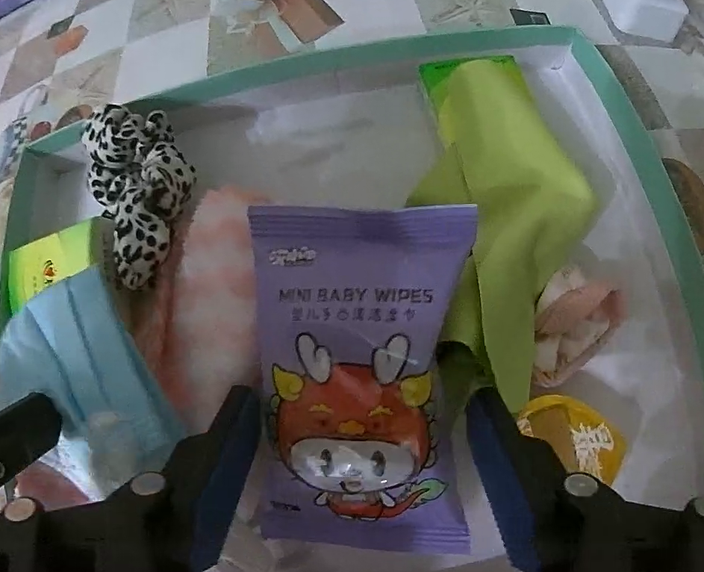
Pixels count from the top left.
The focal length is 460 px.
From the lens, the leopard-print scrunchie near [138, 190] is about 0.15 metres away.
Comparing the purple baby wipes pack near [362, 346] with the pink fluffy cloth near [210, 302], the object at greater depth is the pink fluffy cloth.
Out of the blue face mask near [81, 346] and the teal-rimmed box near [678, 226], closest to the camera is the blue face mask.
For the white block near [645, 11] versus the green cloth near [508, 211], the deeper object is the white block.
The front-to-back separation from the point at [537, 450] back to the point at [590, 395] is 0.07 metres.
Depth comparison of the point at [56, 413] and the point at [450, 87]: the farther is the point at [450, 87].
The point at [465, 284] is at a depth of 0.12 metres.
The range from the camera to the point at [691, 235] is 0.15 metres.
